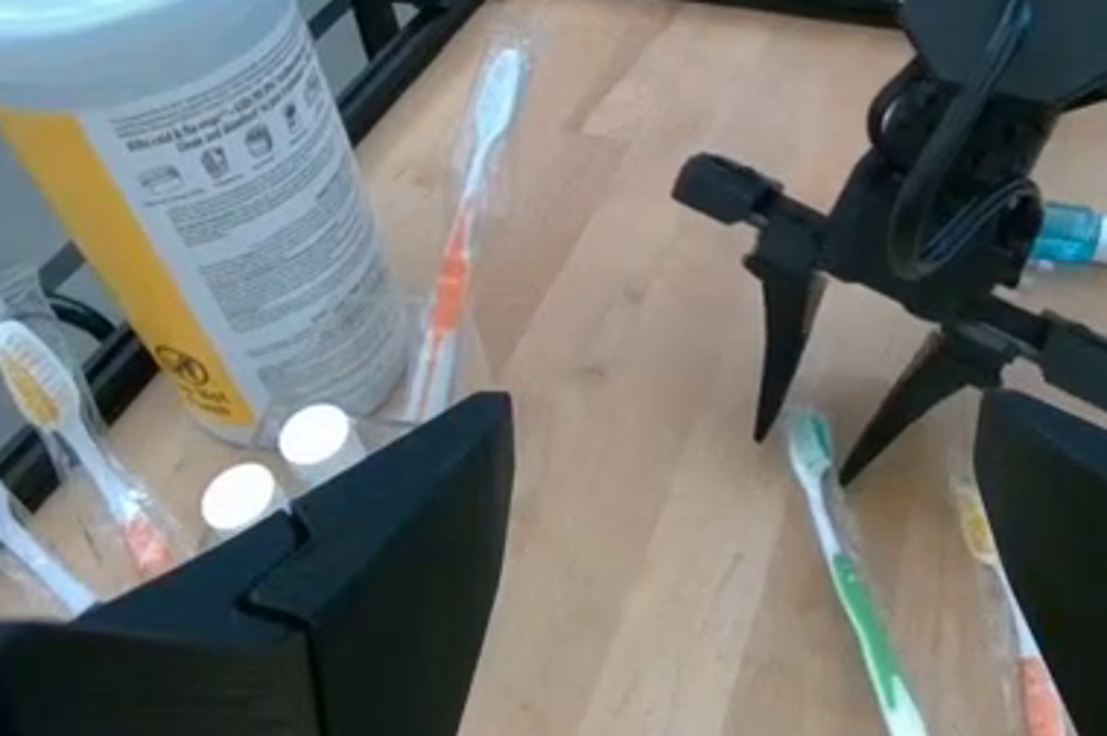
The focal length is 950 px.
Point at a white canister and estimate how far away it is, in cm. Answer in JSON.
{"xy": [109, 10], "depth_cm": 27.0}
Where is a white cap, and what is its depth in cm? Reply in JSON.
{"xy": [316, 439], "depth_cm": 30.0}
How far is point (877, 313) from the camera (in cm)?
44.6
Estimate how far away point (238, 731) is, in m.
0.051
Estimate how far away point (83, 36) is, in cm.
26.8
